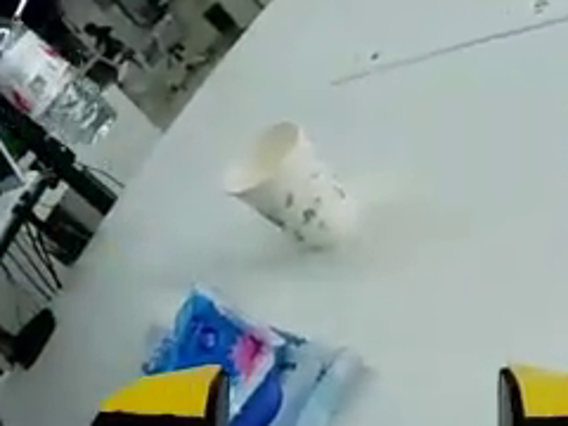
> Locate the bottle and estimate the distance from the camera (mm).
(34, 76), 351 millimetres
> i wonder if the paper cup is wider than 40 millimetres
yes
